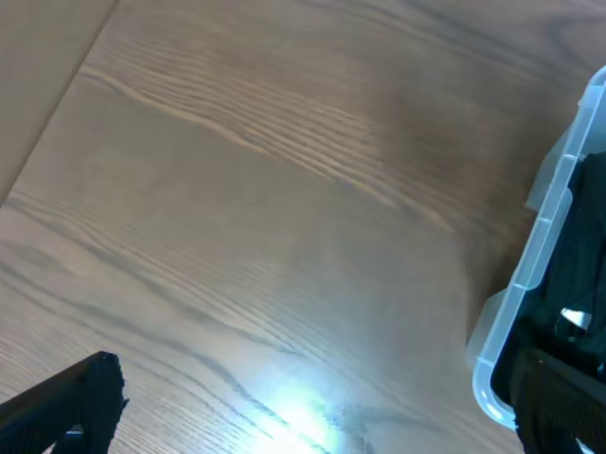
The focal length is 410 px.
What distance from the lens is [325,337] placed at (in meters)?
0.426

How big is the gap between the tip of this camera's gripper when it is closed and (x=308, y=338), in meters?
0.343

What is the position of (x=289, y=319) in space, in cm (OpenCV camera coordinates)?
(-1.4, 9.8, 43.5)

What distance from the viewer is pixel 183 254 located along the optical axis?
468mm

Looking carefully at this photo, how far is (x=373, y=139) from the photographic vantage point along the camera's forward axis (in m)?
0.456

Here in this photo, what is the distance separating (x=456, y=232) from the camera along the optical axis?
0.423m

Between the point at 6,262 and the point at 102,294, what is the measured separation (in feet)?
0.461

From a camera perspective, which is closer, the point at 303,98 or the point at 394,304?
the point at 394,304

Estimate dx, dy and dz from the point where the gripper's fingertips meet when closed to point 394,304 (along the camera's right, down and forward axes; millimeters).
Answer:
(94, 46, 325)

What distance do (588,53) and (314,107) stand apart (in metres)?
0.301

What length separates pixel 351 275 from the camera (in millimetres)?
433

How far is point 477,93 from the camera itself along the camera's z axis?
44.6 cm

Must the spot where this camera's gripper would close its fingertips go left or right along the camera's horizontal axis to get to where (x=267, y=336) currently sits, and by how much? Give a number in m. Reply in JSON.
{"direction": "left", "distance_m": 0.038}

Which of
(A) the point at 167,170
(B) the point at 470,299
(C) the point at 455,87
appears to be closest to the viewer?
(B) the point at 470,299

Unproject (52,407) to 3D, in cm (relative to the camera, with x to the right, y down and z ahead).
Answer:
(-4.6, 3.3, 7.5)

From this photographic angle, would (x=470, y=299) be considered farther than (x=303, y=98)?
No

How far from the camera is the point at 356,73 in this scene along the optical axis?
0.474 metres

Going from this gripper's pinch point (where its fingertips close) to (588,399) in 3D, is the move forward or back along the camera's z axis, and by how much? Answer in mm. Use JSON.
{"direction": "back", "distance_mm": 31}

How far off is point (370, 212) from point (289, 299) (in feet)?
0.418

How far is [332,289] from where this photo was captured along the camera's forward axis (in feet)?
1.421

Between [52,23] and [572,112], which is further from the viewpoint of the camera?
[52,23]

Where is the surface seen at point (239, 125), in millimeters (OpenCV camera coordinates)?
(-75, -120, 486)

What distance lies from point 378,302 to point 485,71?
0.281 meters

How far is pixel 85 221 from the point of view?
0.497 m

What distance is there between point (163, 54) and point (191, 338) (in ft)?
1.164

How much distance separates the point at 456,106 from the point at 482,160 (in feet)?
0.223

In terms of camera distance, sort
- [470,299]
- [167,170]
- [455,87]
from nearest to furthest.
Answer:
[470,299], [455,87], [167,170]
